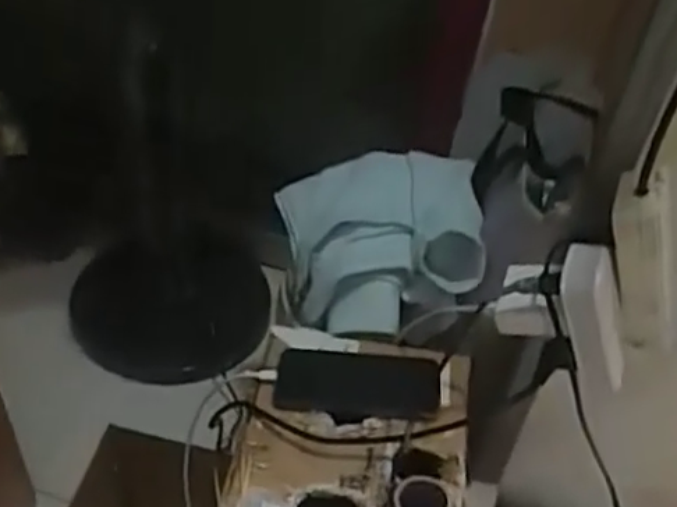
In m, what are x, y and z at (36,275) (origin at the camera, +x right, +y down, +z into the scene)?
(-0.638, 0.044, 1.666)

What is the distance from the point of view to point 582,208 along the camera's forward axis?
2.747 feet

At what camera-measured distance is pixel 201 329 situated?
156.3cm

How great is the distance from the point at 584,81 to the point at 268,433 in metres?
0.881

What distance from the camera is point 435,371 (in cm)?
83.7

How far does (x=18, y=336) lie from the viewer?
158.8cm

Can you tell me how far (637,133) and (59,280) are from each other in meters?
1.242

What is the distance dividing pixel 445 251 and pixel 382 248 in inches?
2.99

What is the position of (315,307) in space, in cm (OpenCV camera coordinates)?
(-3.1, 7.0, 105.5)

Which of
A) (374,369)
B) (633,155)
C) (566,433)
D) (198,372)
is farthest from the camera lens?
(198,372)

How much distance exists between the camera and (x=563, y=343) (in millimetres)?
755

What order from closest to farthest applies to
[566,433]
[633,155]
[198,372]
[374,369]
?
[633,155] → [374,369] → [566,433] → [198,372]

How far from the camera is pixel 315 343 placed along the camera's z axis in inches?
35.24

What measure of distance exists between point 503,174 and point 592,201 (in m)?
0.246

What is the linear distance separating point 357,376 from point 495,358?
181mm

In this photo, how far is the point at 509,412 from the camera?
96.6cm

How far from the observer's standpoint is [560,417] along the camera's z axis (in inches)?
38.18

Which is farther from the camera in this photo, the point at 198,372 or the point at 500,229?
the point at 198,372

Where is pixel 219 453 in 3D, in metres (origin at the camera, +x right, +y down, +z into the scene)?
(-0.169, 0.285, 1.131)

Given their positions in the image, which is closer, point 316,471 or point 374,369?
point 316,471

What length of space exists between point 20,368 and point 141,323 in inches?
10.77

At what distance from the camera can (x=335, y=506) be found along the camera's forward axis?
2.420 ft
